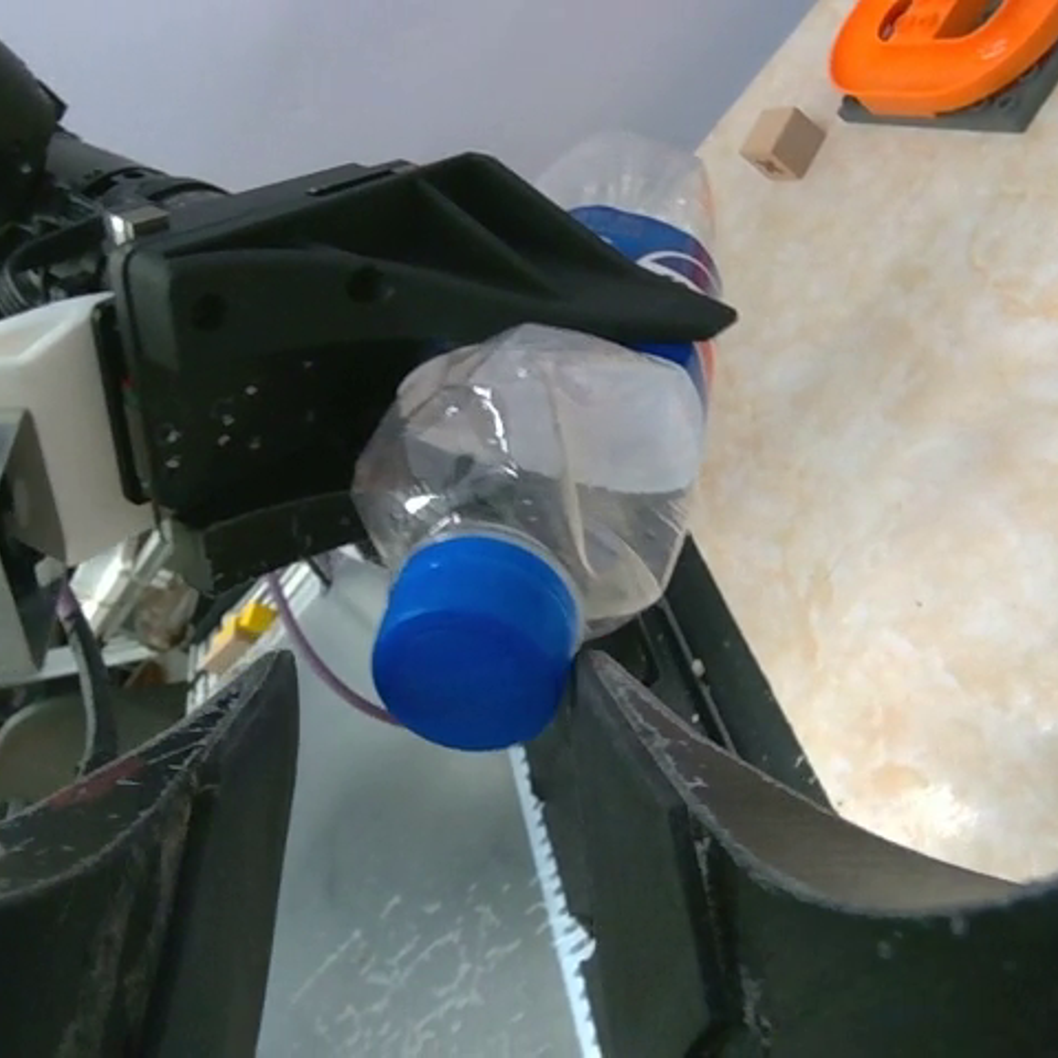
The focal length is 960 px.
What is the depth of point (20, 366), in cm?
18.4
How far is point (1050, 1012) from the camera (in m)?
0.037
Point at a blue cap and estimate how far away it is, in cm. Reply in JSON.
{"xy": [477, 638], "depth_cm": 13.7}
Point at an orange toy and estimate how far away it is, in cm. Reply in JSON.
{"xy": [924, 54], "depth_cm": 48.5}
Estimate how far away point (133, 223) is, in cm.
18.5
